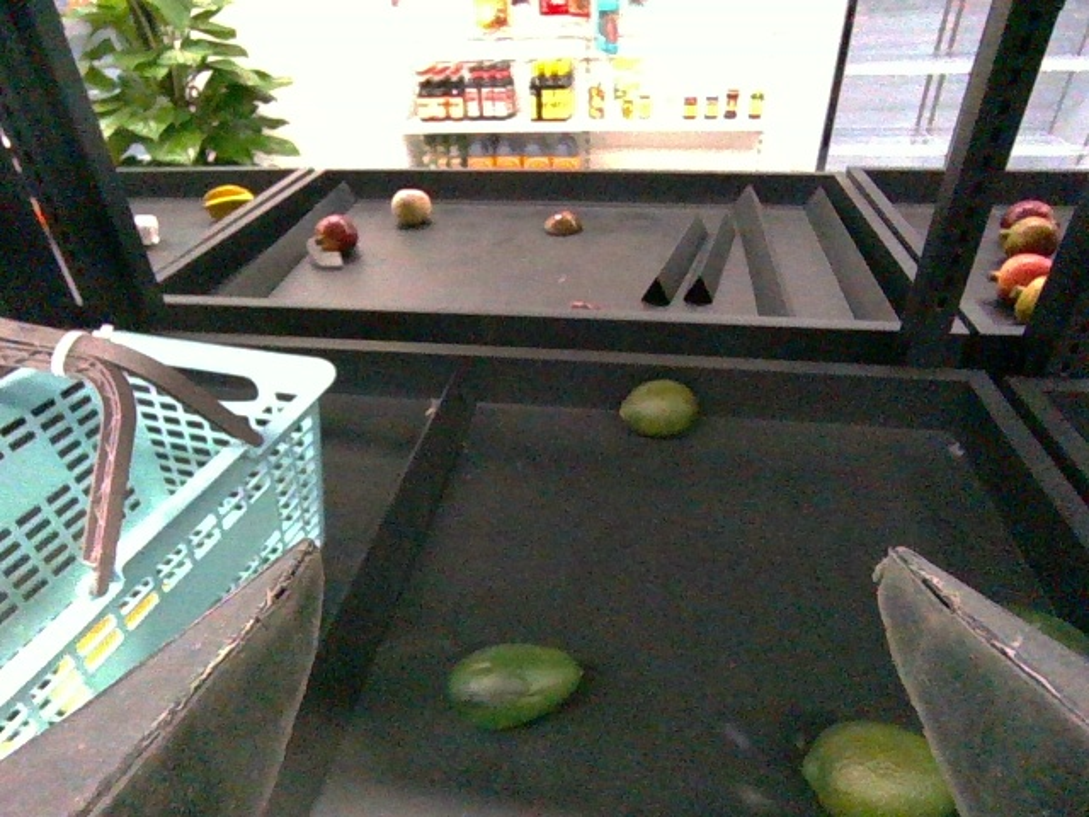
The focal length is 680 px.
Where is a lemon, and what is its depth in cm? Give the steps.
Pixel: (659, 407)
Edge pixels: (620, 408), (698, 408)
Size in the image = 698 - 620 = 78 px
Real size ≈ 9.3 cm
Distance from the camera = focal length * real size / size in the image = 680 * 9.3 / 78 = 81.1 cm
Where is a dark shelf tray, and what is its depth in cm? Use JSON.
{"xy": [701, 562], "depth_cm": 65.0}
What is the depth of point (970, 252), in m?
0.75
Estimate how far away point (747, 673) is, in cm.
54.1
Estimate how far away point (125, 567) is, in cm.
34.9
